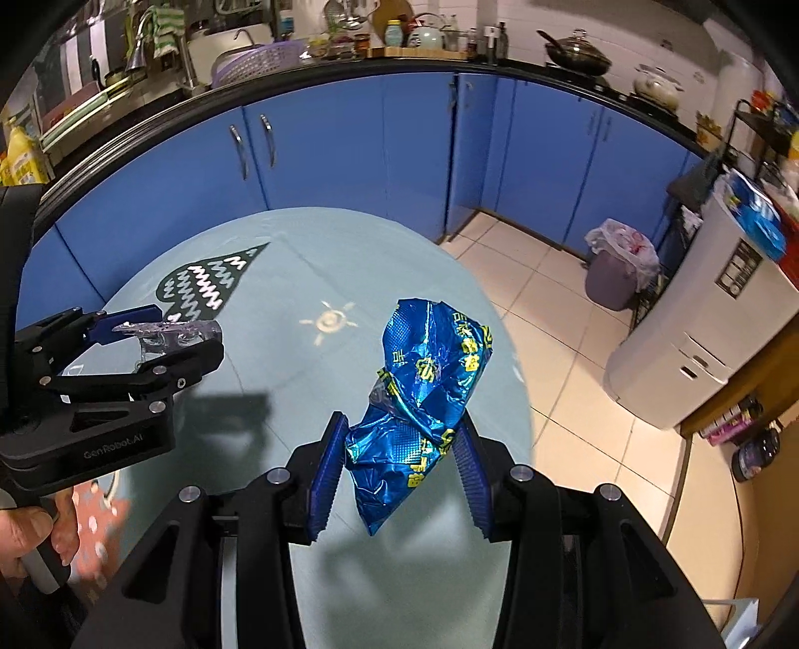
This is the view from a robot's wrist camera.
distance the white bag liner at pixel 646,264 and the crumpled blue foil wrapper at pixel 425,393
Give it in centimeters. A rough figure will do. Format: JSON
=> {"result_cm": 122}
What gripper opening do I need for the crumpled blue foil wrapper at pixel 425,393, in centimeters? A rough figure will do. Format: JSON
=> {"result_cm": 4}
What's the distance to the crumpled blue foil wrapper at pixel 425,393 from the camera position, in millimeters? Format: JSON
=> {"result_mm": 107}
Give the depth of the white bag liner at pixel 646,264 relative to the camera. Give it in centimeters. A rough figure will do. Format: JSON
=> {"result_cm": 85}
